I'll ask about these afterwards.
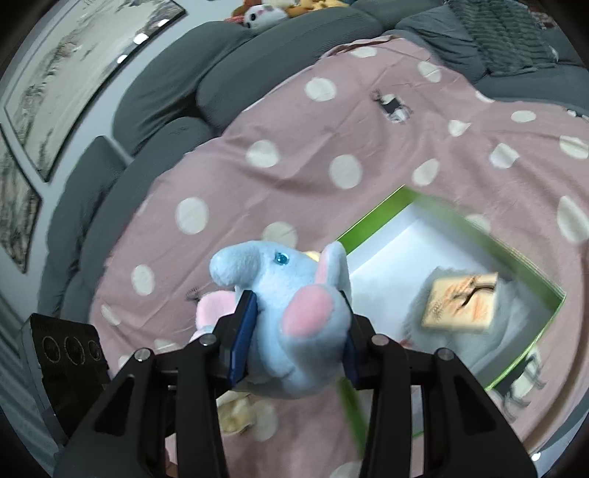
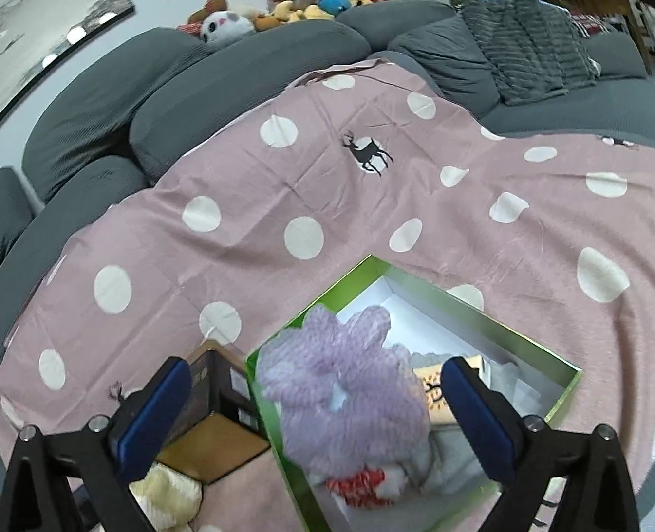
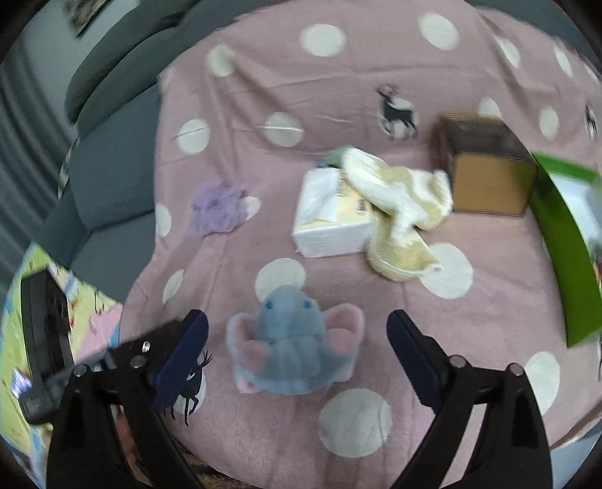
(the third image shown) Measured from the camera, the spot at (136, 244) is 48.0 cm away.
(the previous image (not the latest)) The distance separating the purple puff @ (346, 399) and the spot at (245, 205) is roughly 37.4 cm.
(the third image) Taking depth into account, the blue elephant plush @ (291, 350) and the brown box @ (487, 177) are 28.8 cm apart.
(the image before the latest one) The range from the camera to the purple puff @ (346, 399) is 17.6 cm.
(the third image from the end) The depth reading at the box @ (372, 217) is 31.5 cm.
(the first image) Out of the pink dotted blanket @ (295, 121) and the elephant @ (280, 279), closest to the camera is the elephant.
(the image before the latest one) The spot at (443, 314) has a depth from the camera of 28.1 cm.
